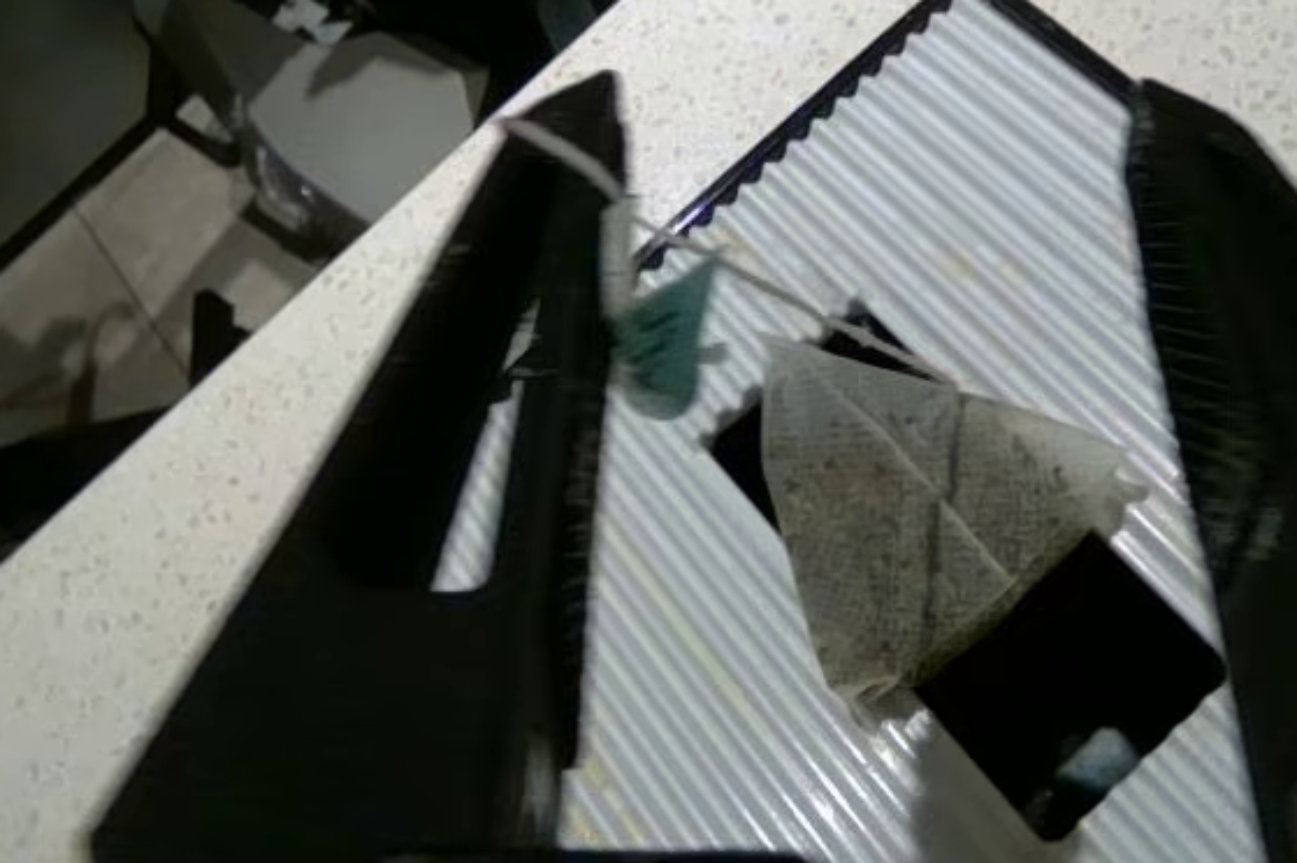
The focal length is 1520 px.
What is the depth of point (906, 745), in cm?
18.3
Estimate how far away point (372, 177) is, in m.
1.317
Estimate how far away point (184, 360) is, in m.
1.580
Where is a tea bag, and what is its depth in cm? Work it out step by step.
Pixel: (938, 492)
Endpoints: (862, 706), (965, 396)
Size in pixels = sqrt((965 - 862)^2 + (706 - 396)^2) = 327 px
Actual size ≈ 4.2 cm
Depth = focal length * actual size / size in pixels = 1520 * 4.2 / 327 = 19.5 cm
